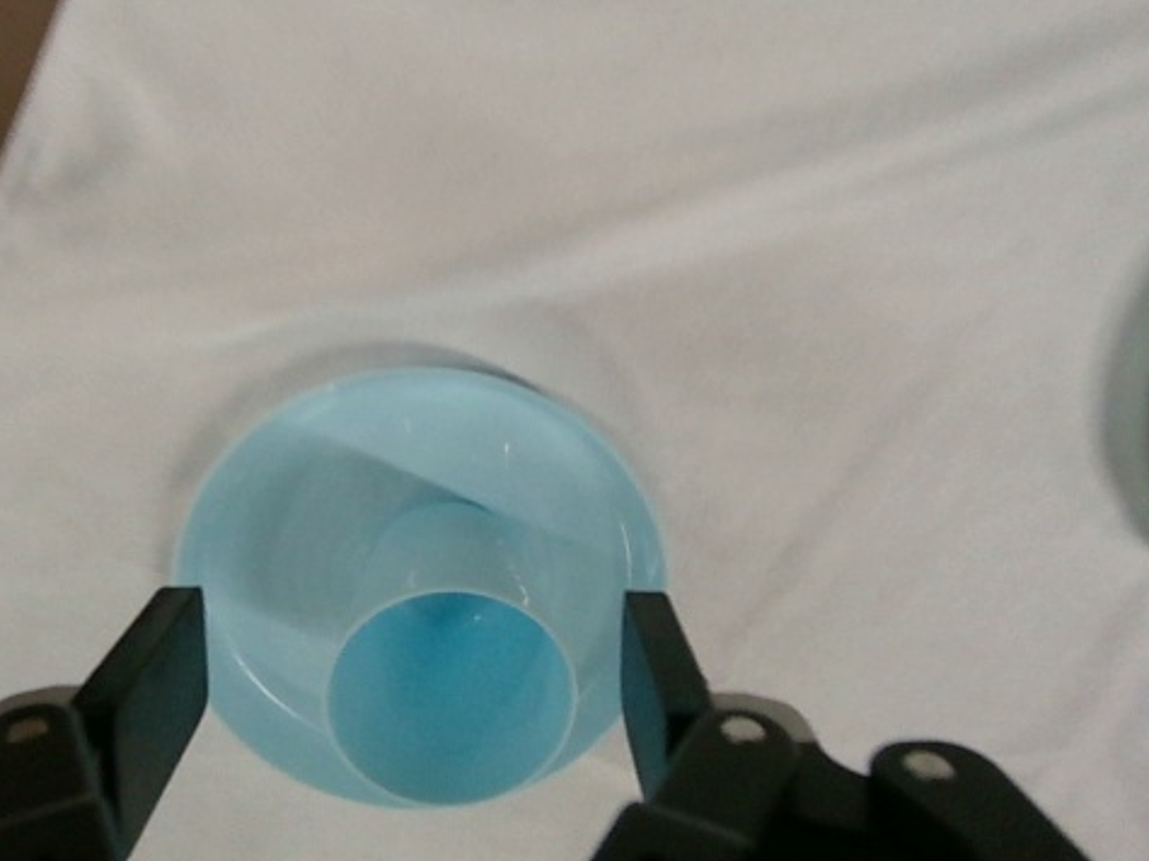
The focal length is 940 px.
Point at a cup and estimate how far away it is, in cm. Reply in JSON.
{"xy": [448, 700], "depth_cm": 33.1}
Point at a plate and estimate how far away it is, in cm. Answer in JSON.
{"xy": [269, 518], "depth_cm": 35.2}
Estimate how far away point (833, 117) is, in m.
0.328
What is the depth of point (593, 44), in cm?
32.0
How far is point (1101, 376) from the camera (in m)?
0.355
